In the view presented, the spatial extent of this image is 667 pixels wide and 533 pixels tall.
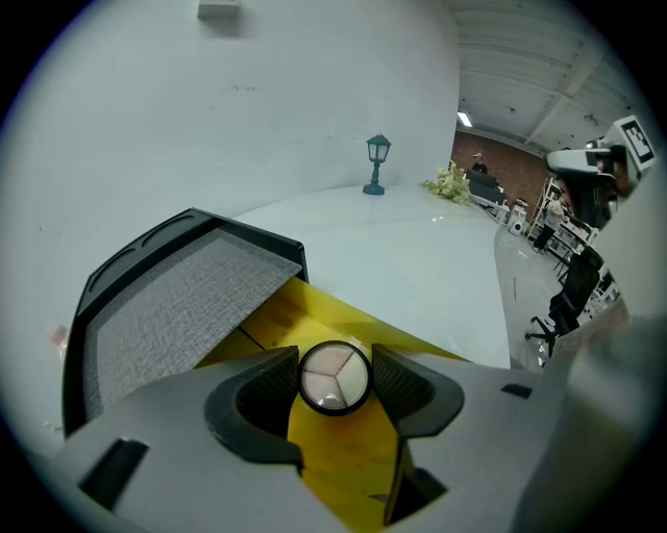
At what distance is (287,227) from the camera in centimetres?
30.1

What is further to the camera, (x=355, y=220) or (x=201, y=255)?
(x=355, y=220)

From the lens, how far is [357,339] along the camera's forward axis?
126 mm

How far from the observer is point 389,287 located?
183mm

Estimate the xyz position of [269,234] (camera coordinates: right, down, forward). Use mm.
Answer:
(-51, -28, 116)

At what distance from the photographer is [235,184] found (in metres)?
0.329

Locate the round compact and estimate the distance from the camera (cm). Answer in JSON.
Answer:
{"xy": [335, 377], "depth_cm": 8.6}

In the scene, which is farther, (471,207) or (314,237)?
(471,207)

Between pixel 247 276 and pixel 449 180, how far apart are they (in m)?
0.754

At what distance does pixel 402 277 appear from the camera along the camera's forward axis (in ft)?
0.642

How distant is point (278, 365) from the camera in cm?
6.7

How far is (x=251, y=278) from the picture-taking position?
0.107 meters

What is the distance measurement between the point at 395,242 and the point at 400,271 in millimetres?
78

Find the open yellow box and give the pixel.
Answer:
(349, 475)

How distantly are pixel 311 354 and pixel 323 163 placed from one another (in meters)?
0.552

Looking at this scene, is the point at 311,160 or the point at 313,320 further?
the point at 311,160

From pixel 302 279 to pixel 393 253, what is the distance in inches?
6.53

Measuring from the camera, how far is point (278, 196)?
1.401 ft

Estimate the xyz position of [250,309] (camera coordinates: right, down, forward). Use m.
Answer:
(-0.051, 0.024, 0.088)
